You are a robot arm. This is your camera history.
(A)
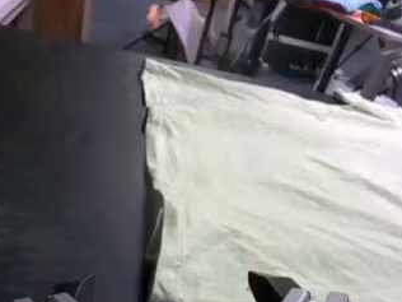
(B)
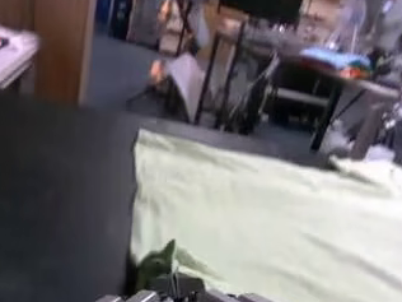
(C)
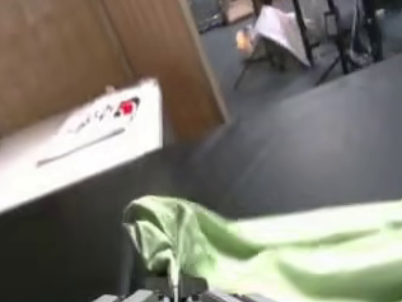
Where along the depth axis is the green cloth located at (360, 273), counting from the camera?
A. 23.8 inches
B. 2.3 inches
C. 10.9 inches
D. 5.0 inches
C
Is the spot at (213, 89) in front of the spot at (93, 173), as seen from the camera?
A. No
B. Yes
A
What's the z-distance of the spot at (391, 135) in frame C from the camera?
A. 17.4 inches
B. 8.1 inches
A
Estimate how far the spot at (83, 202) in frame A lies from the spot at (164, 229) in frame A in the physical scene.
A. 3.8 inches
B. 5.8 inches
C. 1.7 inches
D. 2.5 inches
D
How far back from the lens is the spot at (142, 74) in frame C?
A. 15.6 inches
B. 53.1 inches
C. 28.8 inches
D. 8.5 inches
B
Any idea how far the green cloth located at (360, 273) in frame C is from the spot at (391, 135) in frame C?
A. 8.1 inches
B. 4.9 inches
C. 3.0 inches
A
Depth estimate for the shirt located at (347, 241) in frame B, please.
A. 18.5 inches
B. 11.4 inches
A
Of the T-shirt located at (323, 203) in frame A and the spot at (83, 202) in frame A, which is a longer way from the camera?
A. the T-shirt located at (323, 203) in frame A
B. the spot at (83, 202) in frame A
A
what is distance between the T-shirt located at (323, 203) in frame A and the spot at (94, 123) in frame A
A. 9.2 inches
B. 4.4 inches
A
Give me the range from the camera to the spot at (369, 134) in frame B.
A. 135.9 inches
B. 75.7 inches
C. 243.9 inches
B
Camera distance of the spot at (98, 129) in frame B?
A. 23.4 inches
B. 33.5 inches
A
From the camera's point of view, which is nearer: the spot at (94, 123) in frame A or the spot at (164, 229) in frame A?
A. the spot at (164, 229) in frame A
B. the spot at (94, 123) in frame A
A
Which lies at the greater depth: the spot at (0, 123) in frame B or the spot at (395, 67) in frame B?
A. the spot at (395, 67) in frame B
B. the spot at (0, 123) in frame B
A
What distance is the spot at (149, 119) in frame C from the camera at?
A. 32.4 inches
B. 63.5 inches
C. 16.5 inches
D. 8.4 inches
A
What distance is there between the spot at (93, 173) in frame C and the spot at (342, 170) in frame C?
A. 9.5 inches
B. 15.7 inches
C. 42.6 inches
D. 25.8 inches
B
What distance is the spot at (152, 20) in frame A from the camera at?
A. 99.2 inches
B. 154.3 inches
B
